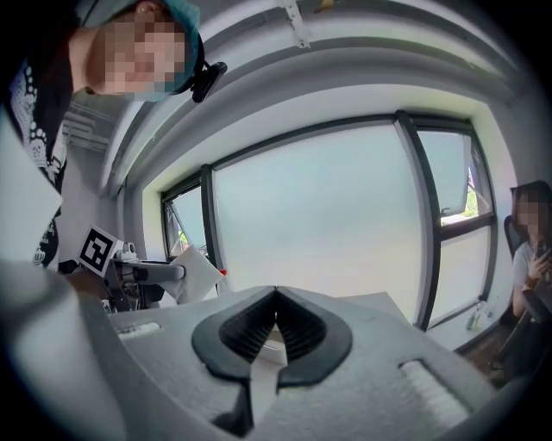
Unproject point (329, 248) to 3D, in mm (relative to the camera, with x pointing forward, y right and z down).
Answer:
(837, 356, 192)

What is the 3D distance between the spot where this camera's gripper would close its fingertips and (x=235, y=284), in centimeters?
119.5

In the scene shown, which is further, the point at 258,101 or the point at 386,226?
the point at 386,226

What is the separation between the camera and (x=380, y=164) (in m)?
0.709

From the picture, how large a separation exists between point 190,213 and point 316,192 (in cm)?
139.3

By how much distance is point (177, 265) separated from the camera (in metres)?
0.184

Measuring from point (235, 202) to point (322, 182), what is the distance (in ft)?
2.330

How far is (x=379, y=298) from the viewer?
401 mm

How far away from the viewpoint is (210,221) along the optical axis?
3.443 ft

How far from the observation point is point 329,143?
825mm

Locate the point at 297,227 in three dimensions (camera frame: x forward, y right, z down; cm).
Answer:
(91.0, 14.6, 5.5)

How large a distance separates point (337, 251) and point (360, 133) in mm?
867

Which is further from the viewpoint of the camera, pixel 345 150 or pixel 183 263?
pixel 345 150

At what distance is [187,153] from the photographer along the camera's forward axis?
82.8cm

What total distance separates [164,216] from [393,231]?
2.302 m

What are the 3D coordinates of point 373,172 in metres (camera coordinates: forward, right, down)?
(0.729, 0.646, -0.318)

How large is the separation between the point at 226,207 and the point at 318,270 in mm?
920

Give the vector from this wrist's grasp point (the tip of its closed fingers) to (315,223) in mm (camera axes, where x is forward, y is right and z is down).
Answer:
(764, 266, -30)

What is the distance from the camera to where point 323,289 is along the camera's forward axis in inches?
33.46

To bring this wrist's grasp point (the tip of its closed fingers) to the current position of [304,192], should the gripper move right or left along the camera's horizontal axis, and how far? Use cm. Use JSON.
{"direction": "right", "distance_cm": 19.5}

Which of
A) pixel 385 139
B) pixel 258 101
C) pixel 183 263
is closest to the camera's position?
pixel 183 263

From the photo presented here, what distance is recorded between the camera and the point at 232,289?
1118 millimetres

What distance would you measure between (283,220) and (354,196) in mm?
518

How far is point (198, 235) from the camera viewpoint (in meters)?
1.363

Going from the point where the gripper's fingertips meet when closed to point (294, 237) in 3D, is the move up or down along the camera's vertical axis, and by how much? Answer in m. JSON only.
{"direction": "down", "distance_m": 0.070}

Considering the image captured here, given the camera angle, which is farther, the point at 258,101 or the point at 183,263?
the point at 258,101

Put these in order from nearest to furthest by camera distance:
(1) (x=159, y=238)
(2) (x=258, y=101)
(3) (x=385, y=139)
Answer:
(2) (x=258, y=101)
(3) (x=385, y=139)
(1) (x=159, y=238)
